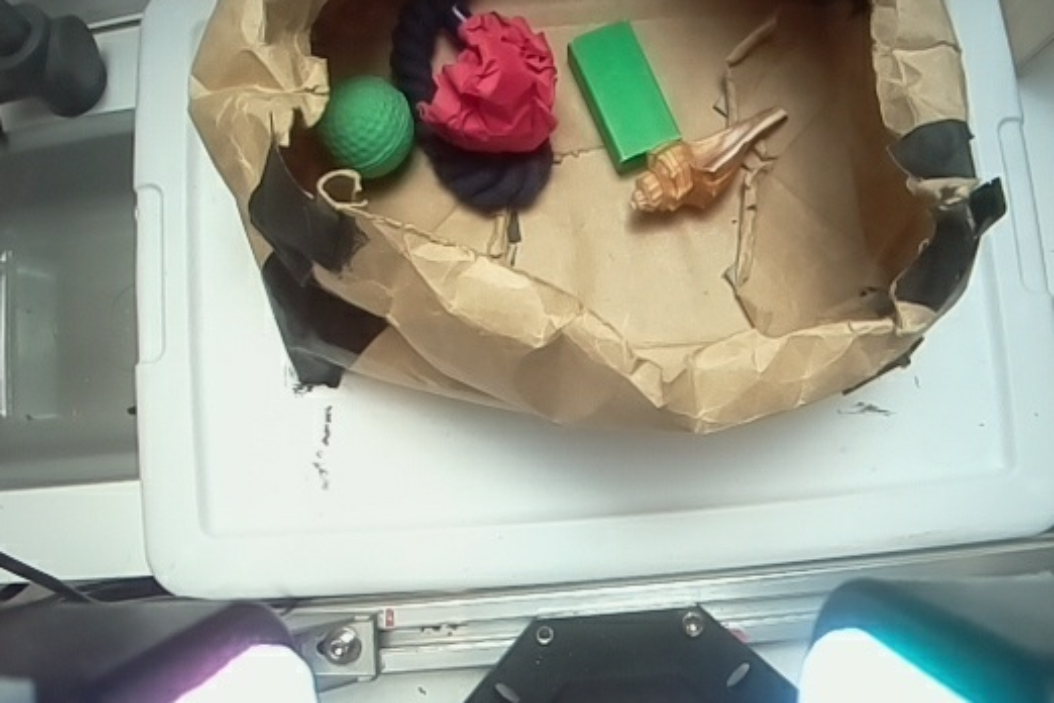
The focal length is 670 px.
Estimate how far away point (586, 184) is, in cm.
29.6
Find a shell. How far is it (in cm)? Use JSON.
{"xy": [689, 174], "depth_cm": 27.1}
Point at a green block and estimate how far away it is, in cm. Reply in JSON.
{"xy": [608, 63], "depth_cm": 28.6}
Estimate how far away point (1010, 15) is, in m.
0.29
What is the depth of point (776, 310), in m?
0.29
